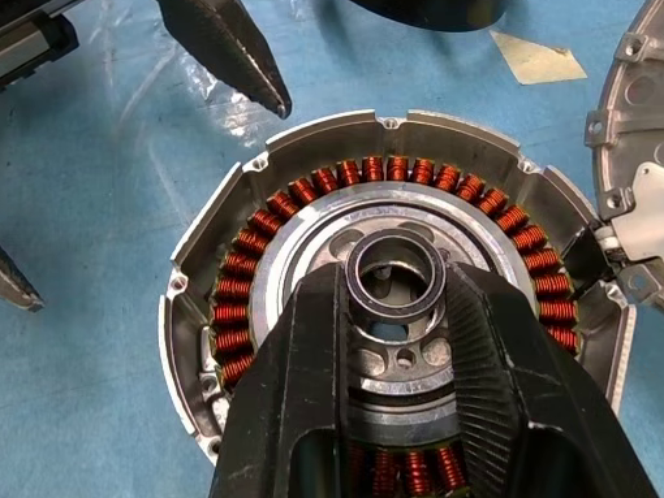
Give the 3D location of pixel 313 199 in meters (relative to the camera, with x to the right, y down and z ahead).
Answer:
(-0.004, -0.012, 0.122)

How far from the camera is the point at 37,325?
143 millimetres

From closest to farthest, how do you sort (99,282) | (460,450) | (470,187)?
(460,450) → (470,187) → (99,282)

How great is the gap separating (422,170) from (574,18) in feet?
0.400

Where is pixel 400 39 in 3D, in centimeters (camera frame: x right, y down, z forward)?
(2.6, -8.0, 19.1)

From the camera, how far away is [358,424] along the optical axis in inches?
3.72

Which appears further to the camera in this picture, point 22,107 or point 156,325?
point 22,107

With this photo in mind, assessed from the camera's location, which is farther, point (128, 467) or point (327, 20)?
point (327, 20)

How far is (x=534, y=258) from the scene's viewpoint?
113 millimetres

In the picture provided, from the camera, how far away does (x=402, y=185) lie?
0.122 m

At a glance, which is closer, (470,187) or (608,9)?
(470,187)

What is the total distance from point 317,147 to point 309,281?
4.5cm

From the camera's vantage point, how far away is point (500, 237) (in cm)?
11.5

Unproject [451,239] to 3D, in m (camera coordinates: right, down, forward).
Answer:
(0.027, -0.002, 0.115)

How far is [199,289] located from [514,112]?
0.121 m

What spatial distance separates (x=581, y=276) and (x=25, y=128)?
0.182 m

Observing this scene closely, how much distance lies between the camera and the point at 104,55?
0.629 feet

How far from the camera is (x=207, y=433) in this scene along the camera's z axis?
0.312 feet

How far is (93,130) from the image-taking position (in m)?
0.175

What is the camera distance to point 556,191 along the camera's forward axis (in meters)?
0.116

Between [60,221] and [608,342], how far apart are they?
0.153m

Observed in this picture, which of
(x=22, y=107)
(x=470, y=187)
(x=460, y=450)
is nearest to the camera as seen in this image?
(x=460, y=450)
